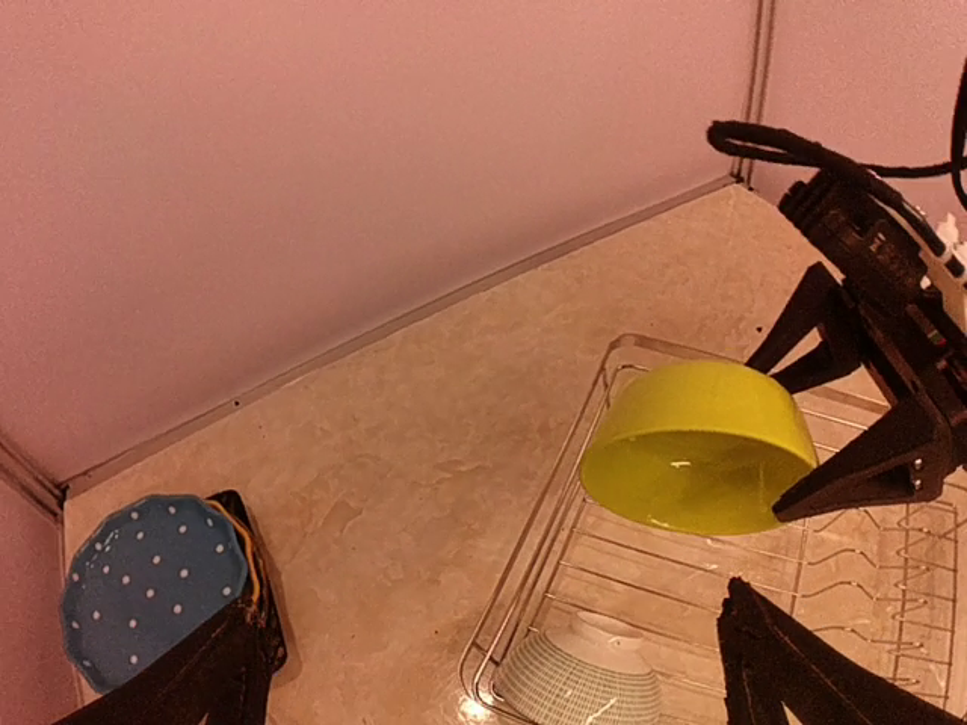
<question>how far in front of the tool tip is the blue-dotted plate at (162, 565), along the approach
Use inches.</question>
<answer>8.1 in</answer>
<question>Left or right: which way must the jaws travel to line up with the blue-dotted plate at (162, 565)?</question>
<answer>left</answer>
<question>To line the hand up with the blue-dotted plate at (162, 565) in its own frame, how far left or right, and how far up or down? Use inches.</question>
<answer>left 11.1 in; down 9.4 in</answer>
